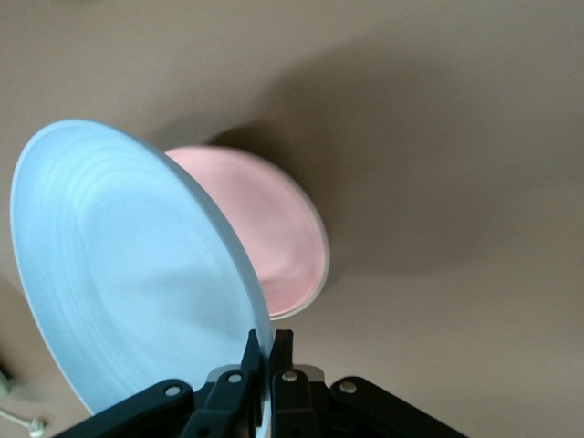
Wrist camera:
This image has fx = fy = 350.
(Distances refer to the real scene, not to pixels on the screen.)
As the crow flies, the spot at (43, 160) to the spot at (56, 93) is 236 millimeters.
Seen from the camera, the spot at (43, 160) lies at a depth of 177 millimeters.
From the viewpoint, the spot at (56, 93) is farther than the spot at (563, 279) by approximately 76 millimeters.
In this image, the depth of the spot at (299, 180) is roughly 312 millimeters.
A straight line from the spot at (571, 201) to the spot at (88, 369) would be 350 millimeters long.
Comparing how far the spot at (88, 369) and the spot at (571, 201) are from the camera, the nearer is the spot at (88, 369).
